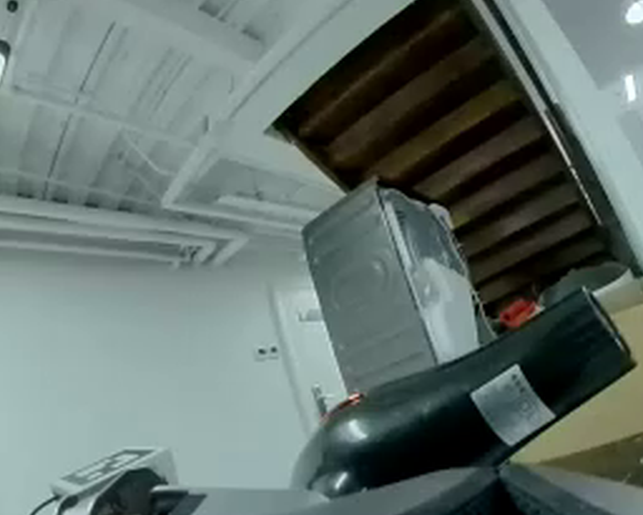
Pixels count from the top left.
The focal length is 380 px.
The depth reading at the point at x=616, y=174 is 0.83 m.
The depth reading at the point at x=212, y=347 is 3.04 m.
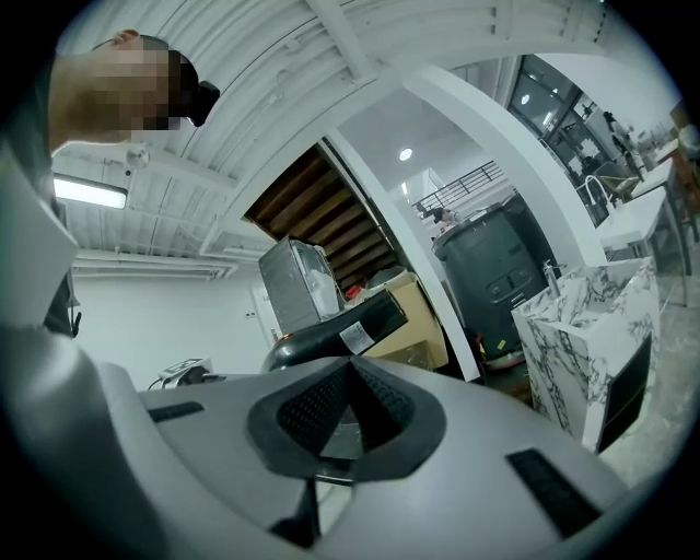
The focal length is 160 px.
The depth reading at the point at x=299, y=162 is 1.64 m.
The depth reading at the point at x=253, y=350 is 2.47 m.
